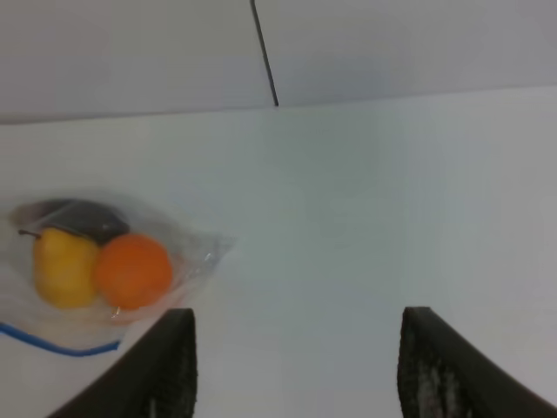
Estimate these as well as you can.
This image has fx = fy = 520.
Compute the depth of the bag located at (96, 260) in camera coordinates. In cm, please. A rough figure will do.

Depth: 52 centimeters.

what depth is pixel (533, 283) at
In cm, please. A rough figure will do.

48 centimeters.

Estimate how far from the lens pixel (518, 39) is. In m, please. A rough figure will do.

Its depth is about 0.52 meters.

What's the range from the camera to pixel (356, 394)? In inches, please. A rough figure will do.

Estimated at 18 inches.

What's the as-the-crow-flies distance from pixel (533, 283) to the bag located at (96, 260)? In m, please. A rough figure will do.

Looks like 0.41 meters.

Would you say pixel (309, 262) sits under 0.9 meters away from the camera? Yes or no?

Yes

